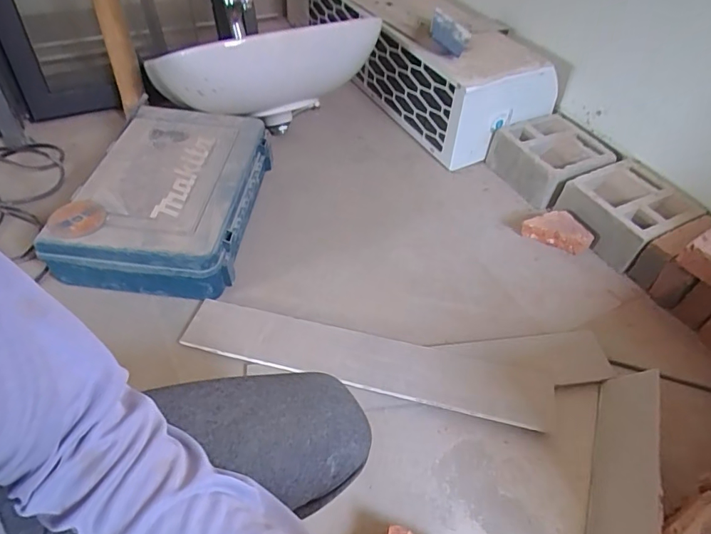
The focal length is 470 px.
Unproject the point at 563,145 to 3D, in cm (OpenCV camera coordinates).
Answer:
(48.1, -28.1, 109.3)

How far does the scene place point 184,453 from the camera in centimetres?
35.0

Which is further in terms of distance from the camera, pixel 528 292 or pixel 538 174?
pixel 538 174

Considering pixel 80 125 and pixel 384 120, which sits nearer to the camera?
pixel 80 125

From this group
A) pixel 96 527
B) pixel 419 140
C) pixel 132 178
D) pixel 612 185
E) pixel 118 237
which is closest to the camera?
pixel 96 527

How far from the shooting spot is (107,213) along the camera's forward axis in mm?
782

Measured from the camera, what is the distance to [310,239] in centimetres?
99.7

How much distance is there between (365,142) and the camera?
47.18 inches

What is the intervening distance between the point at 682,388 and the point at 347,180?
0.78m

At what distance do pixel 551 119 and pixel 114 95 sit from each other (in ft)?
3.49

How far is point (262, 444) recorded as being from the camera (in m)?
0.41

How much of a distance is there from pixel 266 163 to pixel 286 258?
22.0 cm

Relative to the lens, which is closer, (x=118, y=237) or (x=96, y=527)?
(x=96, y=527)

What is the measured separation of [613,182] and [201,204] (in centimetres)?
85.6

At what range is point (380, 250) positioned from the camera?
3.081 feet

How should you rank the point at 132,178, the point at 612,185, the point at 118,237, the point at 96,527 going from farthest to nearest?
the point at 612,185 → the point at 132,178 → the point at 118,237 → the point at 96,527

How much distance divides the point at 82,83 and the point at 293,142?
0.51 metres

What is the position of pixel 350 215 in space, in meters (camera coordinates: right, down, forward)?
(-0.010, -0.113, 1.040)

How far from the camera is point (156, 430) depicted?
0.35m

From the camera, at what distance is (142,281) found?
79.0 centimetres

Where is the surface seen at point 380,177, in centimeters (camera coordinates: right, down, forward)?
(6.0, -21.1, 111.4)

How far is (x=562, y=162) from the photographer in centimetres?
109.6

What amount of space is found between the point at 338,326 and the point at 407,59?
25.70 inches
